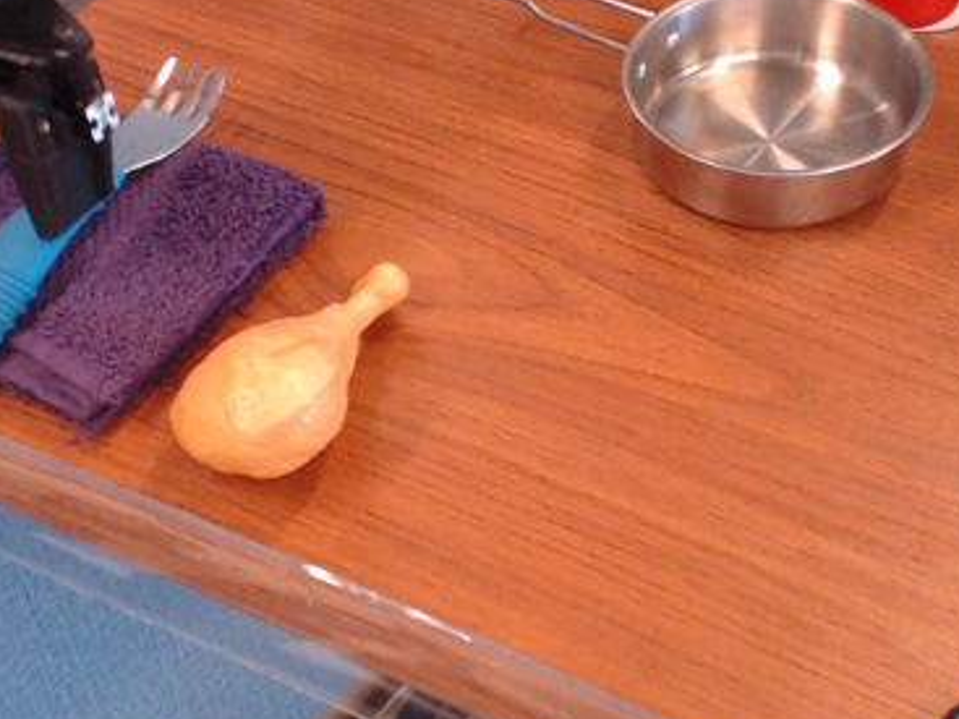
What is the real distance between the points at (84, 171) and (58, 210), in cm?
1.7
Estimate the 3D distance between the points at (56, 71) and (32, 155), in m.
0.024
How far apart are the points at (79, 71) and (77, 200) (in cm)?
5.0
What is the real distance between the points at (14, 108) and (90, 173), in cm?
4.2
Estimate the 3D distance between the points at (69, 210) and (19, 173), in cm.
2.1
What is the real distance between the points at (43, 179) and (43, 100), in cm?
2.4
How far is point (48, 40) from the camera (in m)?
0.405
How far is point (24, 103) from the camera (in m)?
0.411
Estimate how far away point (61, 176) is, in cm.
44.1
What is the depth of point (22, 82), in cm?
41.7
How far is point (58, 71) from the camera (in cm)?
41.6
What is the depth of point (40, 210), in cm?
43.9
